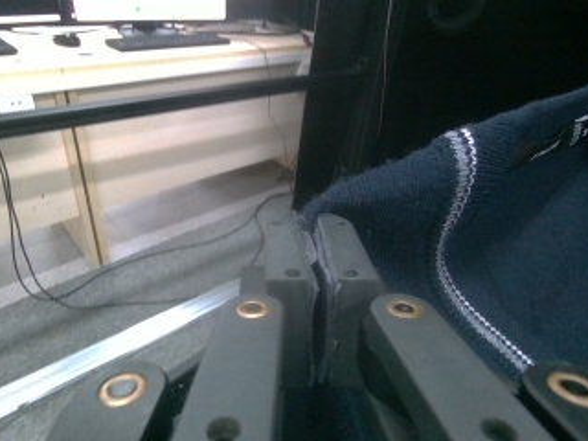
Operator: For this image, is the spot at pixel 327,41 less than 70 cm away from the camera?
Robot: No
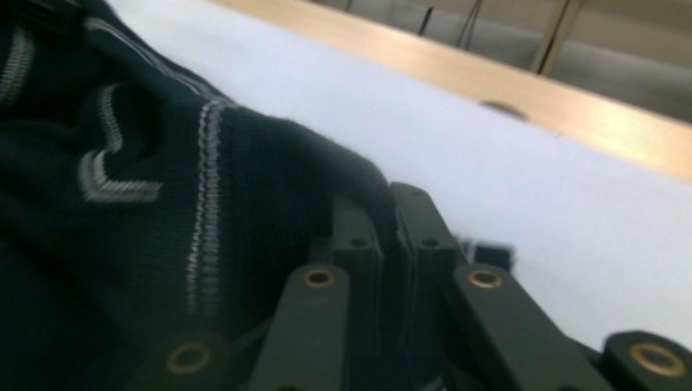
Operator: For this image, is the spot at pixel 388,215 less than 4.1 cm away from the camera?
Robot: No
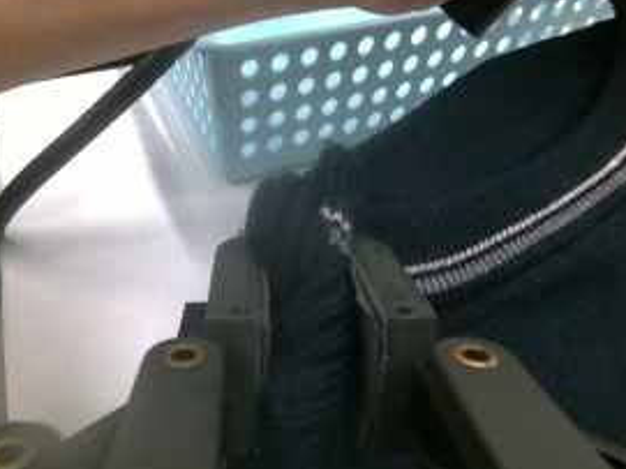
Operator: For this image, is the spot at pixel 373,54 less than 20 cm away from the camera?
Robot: No
